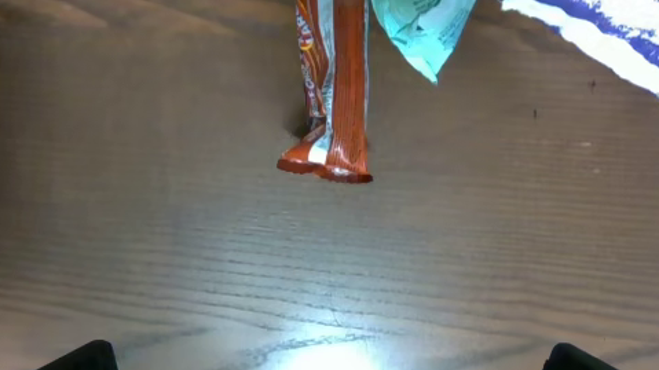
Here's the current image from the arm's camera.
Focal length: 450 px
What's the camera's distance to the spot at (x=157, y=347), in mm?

Roughly 281mm

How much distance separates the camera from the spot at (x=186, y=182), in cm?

Roughly 27.2cm

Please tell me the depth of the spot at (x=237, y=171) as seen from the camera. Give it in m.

Roughly 0.272m

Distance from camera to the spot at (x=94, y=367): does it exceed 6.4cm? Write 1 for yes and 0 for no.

1

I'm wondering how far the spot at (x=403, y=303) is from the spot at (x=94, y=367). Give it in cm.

Roughly 21.9cm

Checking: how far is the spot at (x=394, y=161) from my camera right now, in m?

Roughly 0.274m

